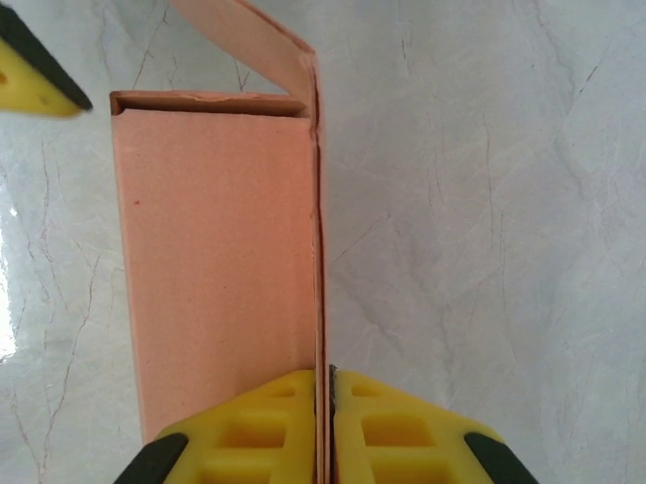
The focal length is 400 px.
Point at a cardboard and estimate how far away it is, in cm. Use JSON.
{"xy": [218, 170], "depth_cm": 7.7}
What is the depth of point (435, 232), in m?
0.208
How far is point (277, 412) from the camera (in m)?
0.070
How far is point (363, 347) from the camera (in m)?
0.207
